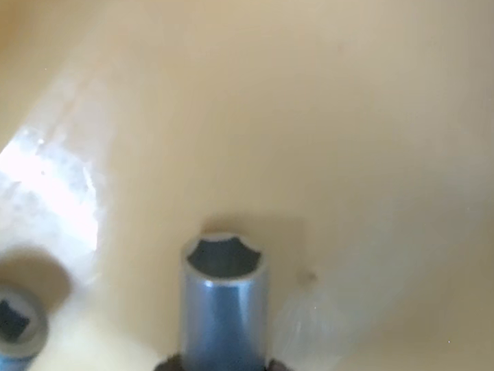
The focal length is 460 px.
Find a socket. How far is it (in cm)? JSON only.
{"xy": [221, 323], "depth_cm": 8.4}
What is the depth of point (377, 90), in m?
0.086
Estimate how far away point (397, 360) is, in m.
0.104
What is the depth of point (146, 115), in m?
0.086
